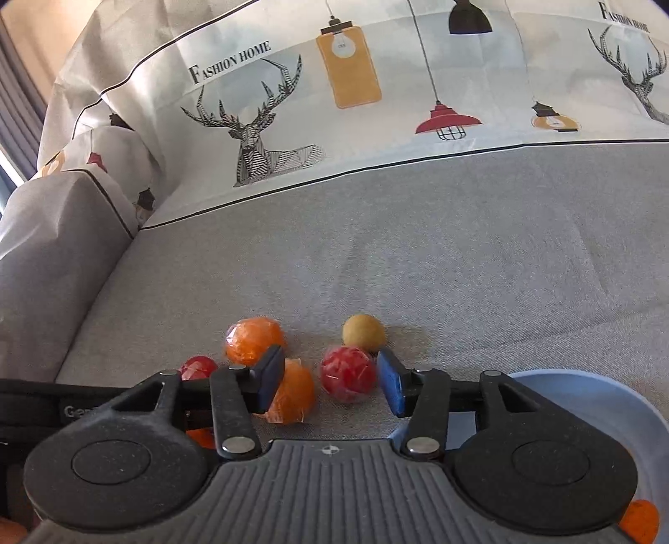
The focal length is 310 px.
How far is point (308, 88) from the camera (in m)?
0.358
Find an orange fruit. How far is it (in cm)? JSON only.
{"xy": [249, 339], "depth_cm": 19.5}
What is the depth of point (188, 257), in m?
0.318
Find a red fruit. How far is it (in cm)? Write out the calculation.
Position in the image: (347, 369)
Edges: (348, 346), (348, 402)
Apparent size = 402 - 346 = 56 px
Physical size ≈ 3.2 cm
Distance = focal length · physical size / apparent size = 310 · 3.2 / 56 = 17.7 cm
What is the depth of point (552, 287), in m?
0.171
